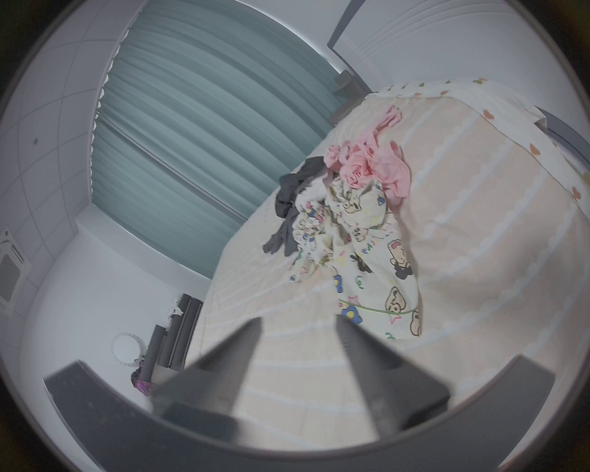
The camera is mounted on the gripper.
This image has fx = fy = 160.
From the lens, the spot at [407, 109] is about 274 mm away.
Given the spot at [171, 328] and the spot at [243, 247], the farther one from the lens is the spot at [171, 328].
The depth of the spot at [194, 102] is 991 mm.
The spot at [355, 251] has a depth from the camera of 273 mm.
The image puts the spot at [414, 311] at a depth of 171 mm.
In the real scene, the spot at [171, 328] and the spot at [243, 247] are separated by 2079 mm, point to point.
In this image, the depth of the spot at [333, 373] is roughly 213 mm.
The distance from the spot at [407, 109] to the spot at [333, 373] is 585 mm.
